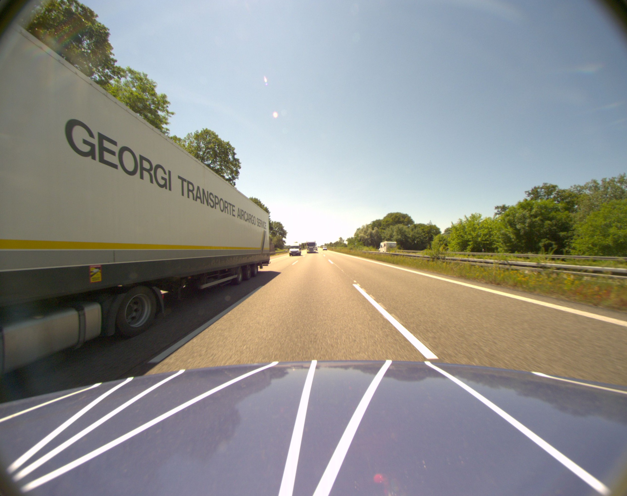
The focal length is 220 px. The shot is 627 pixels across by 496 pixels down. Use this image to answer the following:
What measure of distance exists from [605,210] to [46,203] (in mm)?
41815

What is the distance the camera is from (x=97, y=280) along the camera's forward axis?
127 inches

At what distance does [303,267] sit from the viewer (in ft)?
59.1

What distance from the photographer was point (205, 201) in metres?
6.49

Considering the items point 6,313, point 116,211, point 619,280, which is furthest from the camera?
point 619,280

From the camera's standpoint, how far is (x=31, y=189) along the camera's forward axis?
2533 millimetres

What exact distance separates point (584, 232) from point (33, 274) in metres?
41.4

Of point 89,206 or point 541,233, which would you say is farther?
point 541,233

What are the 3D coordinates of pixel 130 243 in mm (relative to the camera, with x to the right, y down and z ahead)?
(-3240, -124, 3879)

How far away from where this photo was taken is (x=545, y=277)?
753 centimetres

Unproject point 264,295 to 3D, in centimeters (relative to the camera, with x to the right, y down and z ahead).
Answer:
(-181, 160, 791)

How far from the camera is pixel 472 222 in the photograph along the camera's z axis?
45.3 meters

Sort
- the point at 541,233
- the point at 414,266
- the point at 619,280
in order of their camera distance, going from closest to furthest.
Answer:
the point at 619,280, the point at 414,266, the point at 541,233

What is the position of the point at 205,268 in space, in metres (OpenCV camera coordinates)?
(-3.16, 0.53, 6.38)

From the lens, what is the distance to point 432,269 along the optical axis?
12994mm

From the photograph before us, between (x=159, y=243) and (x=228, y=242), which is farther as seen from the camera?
(x=228, y=242)

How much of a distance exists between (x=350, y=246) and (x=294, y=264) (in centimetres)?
3262

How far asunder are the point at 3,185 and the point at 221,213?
5.35m

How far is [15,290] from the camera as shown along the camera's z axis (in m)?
2.38

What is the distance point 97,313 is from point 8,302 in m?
1.09

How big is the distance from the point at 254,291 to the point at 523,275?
9878 mm

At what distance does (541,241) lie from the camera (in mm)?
32539

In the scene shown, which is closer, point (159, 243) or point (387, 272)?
point (159, 243)
